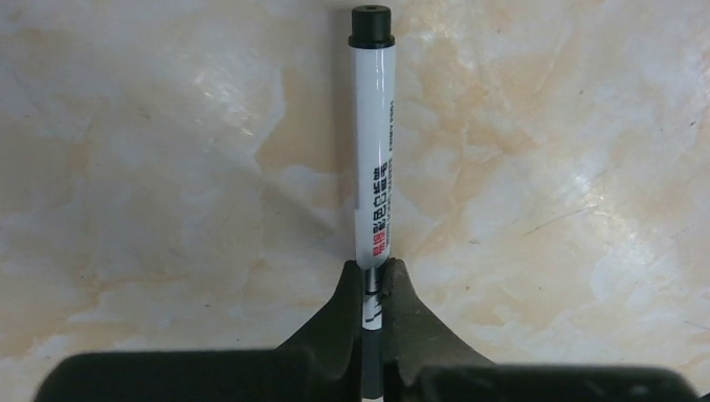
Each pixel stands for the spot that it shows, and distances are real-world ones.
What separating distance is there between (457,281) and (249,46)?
4.09 inches

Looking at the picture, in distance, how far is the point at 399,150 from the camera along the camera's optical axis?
131mm

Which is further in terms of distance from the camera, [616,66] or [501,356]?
[501,356]

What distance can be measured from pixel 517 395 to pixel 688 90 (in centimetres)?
13.6

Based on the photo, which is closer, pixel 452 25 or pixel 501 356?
pixel 452 25

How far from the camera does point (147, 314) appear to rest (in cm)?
15.9

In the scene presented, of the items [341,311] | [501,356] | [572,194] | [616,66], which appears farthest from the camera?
[501,356]

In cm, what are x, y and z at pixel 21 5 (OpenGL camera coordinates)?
(-7.4, 4.3, -10.5)

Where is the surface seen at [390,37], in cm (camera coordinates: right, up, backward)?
(0.8, 3.6, -10.1)

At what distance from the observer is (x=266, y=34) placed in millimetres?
111

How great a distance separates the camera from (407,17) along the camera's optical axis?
0.111 metres

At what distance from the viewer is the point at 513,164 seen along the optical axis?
5.36 inches

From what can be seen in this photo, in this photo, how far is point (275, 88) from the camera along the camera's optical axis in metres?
0.119

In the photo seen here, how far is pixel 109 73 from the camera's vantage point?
114 mm

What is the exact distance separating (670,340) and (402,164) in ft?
0.518

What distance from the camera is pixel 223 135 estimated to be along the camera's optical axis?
4.91 inches

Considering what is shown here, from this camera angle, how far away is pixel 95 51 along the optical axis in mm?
111

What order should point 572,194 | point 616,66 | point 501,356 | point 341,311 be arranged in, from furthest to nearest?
point 501,356 > point 572,194 > point 616,66 > point 341,311

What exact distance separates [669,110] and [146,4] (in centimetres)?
14.4

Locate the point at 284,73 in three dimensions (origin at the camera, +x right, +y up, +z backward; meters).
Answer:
(-0.018, 0.032, -0.117)

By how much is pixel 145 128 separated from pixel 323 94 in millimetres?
48

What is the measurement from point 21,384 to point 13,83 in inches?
4.85

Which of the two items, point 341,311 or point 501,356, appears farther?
point 501,356
